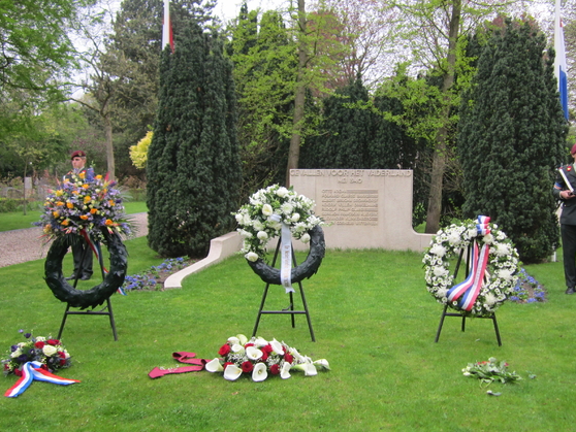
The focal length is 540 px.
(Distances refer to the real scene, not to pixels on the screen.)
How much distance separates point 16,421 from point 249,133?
1155 cm

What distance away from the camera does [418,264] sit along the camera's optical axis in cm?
1032

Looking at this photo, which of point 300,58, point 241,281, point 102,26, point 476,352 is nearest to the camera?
point 476,352

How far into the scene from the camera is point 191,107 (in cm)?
1082

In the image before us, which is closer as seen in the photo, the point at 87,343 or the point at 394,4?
the point at 87,343

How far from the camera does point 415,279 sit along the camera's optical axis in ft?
29.2

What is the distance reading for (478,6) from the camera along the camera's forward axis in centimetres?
1314

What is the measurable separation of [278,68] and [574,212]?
9734mm

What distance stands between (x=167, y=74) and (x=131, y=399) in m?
8.13

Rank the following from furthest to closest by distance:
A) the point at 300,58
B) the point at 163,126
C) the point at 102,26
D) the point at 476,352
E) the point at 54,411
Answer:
the point at 102,26
the point at 300,58
the point at 163,126
the point at 476,352
the point at 54,411

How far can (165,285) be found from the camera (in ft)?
27.5

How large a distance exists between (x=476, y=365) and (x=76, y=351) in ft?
12.7

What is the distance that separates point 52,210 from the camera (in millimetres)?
5834

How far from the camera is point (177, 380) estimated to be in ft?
15.2

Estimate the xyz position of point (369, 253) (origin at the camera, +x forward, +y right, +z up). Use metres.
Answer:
(11.46, 1.72, -0.79)

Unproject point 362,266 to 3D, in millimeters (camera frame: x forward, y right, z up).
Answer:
(10095, 1400, -943)

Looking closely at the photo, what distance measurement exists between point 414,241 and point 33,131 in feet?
39.1

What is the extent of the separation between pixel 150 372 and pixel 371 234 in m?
7.70

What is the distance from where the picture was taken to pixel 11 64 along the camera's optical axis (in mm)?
14941

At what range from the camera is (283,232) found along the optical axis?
18.6ft

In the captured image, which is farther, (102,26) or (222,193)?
(102,26)

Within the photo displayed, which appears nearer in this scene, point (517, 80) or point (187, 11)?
point (517, 80)

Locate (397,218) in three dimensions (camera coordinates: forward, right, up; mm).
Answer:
(11689, 2388, -44)
